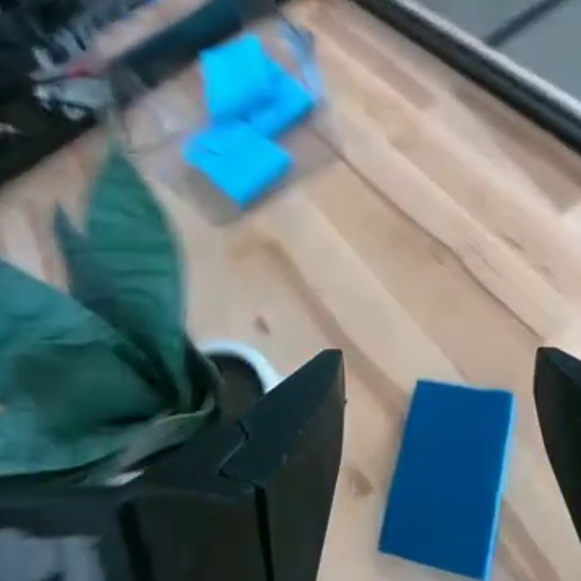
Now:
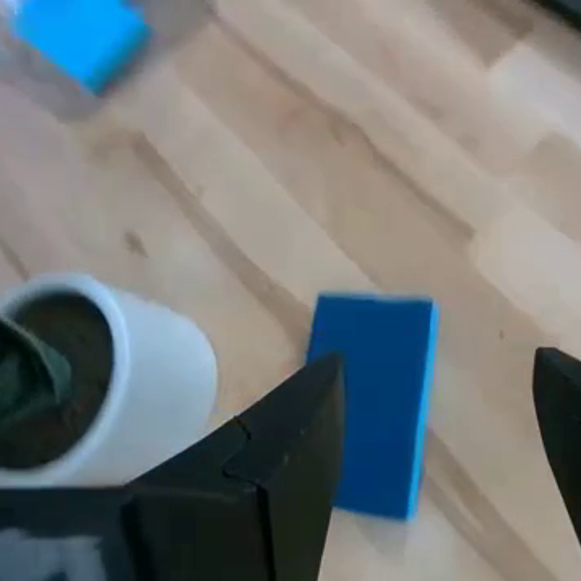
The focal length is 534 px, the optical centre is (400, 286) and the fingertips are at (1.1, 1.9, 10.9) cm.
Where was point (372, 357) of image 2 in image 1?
[460, 437]
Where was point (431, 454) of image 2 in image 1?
[508, 528]
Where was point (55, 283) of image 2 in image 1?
[203, 348]
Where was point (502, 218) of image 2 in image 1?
[572, 332]
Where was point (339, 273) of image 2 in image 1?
[436, 367]
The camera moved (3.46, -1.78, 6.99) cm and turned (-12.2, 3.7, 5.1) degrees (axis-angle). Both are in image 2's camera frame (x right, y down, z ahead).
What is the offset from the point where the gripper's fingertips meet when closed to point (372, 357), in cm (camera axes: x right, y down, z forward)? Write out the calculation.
In image 1: (460, 437)
Lens distortion: small
Without the rotation = (460, 437) rotated by (12.2, -3.7, -5.1) degrees = (431, 315)
Disparity in x = 431 - 372 = 59 px
Pixels from centre = 431 - 400 = 31 px
Depth = (focal length * move right - pixels from centre * move ahead) / disparity = (534 * 3.46 - 31 * 6.99) / 59 = (1847.64 - 216.69) / 59 = 1630.95 / 59 = 27.6 cm
Right of the camera = (x - centre x) * depth / focal length = (372 - 400) * 27.6 / 534 = -1.4 cm
Down from the camera = (y - centre y) * depth / focal length = (357 - 286) * 27.6 / 534 = 3.7 cm
From the fingertips = (right, down, depth) - fingertips = (-1.4, 3.7, 27.6) - (1.1, 1.9, 10.9) = (-2.5, 1.8, 16.7) cm
Between the fingers? no
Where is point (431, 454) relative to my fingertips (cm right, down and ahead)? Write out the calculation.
In image 1: (508, 528)
Lens distortion: small
Without the rotation = (508, 528) rotated by (12.2, -3.7, -5.1) degrees = (481, 391)
Disparity in y = 391 - 454 = -63 px
Pixels from centre = 391 - 286 = 105 px
Depth = (focal length * move down - pixels from centre * move ahead) / disparity = (534 * (-1.78) - 105 * 6.99) / (-63) = (-950.52 - 733.95) / (-63) = -1684.47 / (-63) = 26.7 cm
Right of the camera = (x - centre x) * depth / focal length = (431 - 400) * 26.7 / 534 = 1.5 cm
Down from the camera = (y - centre y) * depth / focal length = (454 - 286) * 26.7 / 534 = 8.4 cm
From the fingertips = (right, down, depth) - fingertips = (1.5, 8.4, 26.7) - (1.1, 1.9, 10.9) = (0.4, 6.5, 15.8) cm
Between the fingers? no
